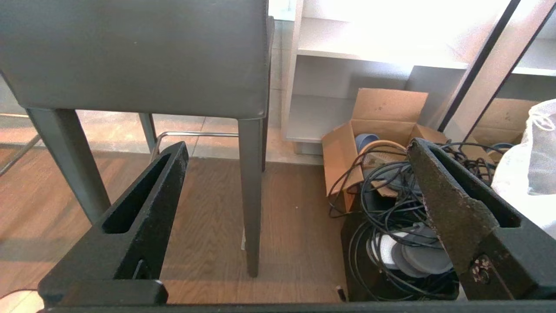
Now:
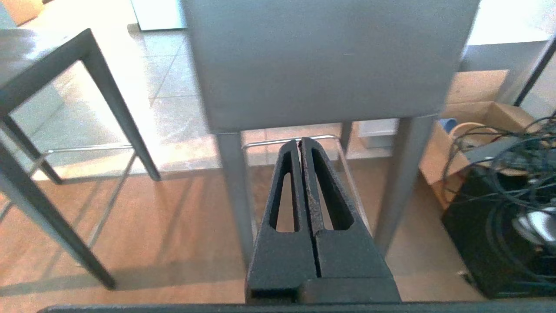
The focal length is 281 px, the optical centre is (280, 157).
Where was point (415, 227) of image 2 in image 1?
[312, 237]
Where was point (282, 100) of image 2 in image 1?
[83, 82]
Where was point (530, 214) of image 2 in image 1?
[382, 237]
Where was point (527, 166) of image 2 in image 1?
[401, 188]
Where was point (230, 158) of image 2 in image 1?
[48, 133]
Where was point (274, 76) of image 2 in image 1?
[64, 55]
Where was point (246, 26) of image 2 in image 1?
out of view
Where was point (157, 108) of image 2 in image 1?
hidden
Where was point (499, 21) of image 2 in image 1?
[429, 44]
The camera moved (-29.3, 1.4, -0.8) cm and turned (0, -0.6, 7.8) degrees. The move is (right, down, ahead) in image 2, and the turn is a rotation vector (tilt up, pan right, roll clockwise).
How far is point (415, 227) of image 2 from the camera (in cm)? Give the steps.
Match in image 1: (312, 237)
Lens distortion: small
Corrected for the turn = (312, 237) rotated by (0, 0.6, -7.8) degrees = (326, 232)
Shift in x = 326 − 415 = -89 px
Pixels from centre = 326 − 280 = 46 px
Depth = (focal length × move right − pixels from centre × move ahead) / shift = (281 × (-29.3) − 46 × (-0.8)) / (-89) = (-8233.3 − (-36.8)) / (-89) = -8196.5 / (-89) = 92.1 cm
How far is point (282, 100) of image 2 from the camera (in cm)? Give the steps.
Match in image 1: (83, 82)
Lens distortion: small
Corrected for the turn = (83, 82) rotated by (0, 0.6, -7.8) degrees = (79, 110)
Shift in x = 79 − 282 = -203 px
Pixels from centre = 79 − 280 = -201 px
Depth = (focal length × move right − pixels from centre × move ahead) / shift = (281 × (-29.3) − (-201) × (-0.8)) / (-203) = (-8233.3 − 160.8) / (-203) = -8394.1 / (-203) = 41.4 cm
